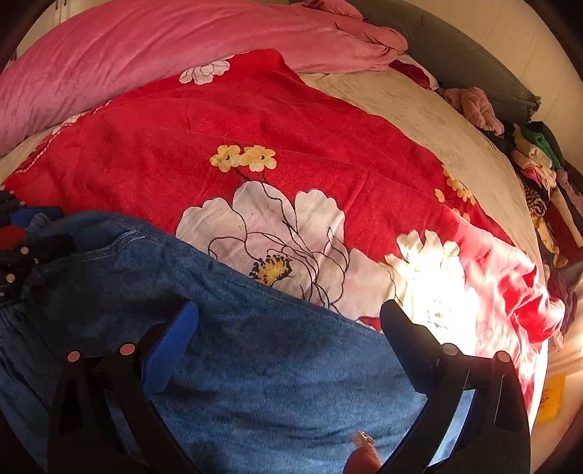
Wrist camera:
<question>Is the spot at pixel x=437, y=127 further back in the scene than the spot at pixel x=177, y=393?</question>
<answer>yes</answer>
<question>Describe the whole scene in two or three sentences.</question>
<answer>A dark blue denim garment lies spread over red bedding printed with large cream flowers and small yellow ones. A pink cloth is bunched along the top left, and a pile of assorted fabrics sits at the right. Black gripper parts show at the bottom and left edges, and a fingertip pokes in at the bottom.</answer>
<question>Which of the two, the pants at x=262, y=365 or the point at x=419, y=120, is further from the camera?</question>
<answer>the point at x=419, y=120</answer>
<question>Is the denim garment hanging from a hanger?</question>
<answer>No, it's lying flat.</answer>
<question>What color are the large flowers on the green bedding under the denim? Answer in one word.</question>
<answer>Cream, though the bedding under the denim is red, not green.</answer>
